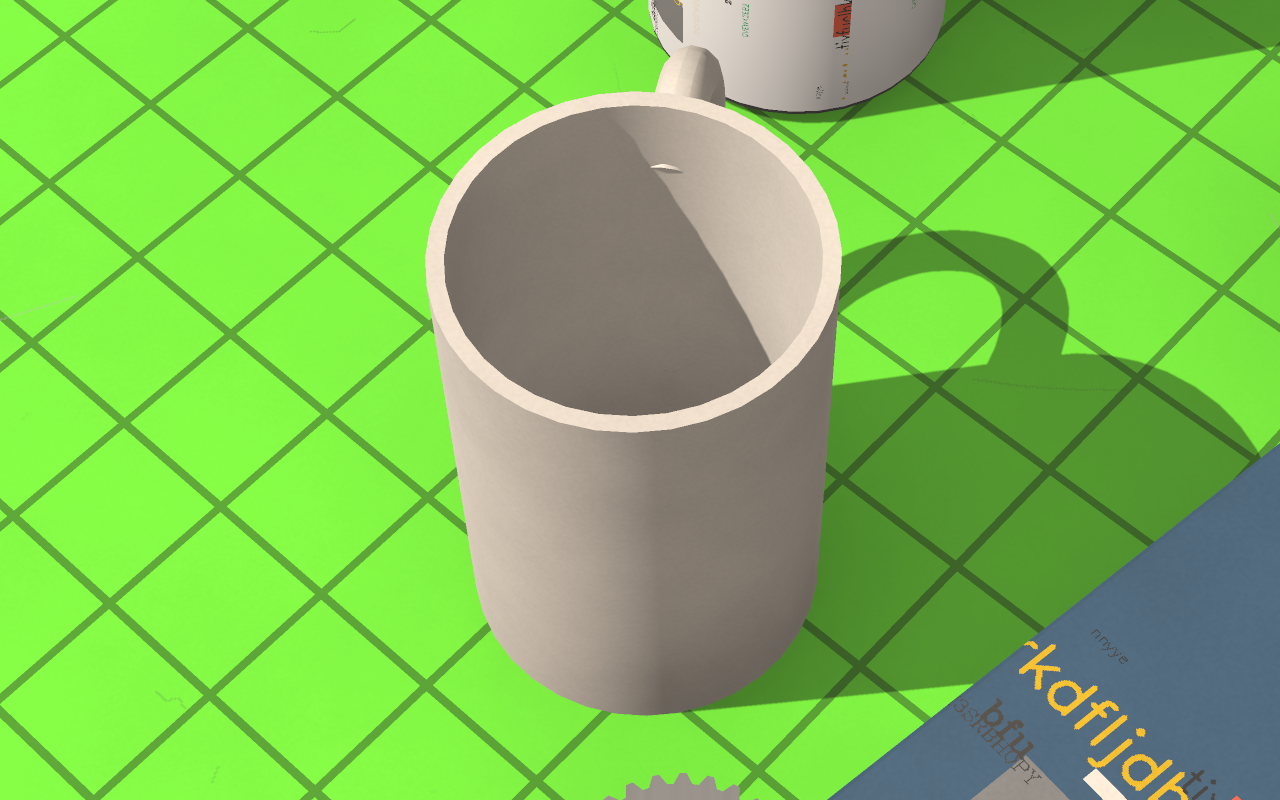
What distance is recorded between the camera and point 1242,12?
564 mm

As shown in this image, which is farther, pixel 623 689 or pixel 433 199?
pixel 433 199

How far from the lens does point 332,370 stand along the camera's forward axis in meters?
0.519

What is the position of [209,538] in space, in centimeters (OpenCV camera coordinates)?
(-8.5, 2.7, 49.9)

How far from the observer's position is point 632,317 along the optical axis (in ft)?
1.566

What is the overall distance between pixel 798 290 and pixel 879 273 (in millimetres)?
94

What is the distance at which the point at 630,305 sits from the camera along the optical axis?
1.555 ft

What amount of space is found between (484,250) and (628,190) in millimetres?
29

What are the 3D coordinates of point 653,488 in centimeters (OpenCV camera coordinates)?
(0.2, 1.4, 40.5)

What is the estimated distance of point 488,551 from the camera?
0.452m

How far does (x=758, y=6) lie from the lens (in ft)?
1.704

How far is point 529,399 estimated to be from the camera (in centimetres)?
39.3

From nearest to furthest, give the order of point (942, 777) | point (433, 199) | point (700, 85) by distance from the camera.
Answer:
point (942, 777) → point (700, 85) → point (433, 199)

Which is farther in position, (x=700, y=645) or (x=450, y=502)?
(x=450, y=502)

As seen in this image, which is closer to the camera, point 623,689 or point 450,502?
point 623,689

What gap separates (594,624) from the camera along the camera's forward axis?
0.447 metres

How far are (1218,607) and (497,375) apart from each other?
0.116 m

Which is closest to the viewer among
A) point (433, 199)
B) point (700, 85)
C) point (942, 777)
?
point (942, 777)

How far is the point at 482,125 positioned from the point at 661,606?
15.3cm

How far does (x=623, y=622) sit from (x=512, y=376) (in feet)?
0.183

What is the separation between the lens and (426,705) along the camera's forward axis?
479 millimetres

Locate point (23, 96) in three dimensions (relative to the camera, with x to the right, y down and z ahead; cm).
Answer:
(-13.6, -6.7, 56.0)

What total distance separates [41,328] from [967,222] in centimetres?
19.5
